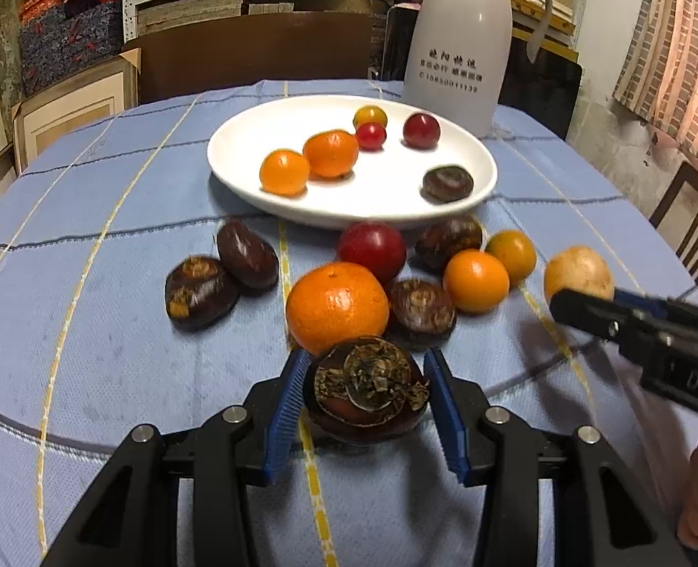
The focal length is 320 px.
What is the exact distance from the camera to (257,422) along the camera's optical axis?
7.7 centimetres

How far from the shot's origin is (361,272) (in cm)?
14.3

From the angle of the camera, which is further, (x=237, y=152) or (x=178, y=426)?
(x=237, y=152)

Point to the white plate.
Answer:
(245, 179)

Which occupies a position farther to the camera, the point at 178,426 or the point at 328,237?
the point at 328,237

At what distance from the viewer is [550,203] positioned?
286mm

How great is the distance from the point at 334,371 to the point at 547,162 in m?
0.425

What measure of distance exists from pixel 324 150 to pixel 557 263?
0.592ft

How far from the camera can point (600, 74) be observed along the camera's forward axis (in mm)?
888

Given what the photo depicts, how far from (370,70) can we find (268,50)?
38.2cm

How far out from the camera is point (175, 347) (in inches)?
5.92

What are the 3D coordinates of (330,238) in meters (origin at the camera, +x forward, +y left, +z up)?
(0.215, 0.013, 0.031)

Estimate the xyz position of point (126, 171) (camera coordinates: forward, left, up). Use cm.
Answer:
(27.2, 24.8, 12.1)

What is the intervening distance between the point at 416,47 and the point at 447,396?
0.425 metres

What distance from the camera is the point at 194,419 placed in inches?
4.98

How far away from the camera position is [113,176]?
10.38 inches

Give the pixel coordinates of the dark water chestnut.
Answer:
(367, 390)

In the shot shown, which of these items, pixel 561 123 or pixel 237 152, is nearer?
pixel 237 152

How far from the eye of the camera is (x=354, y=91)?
0.467 m
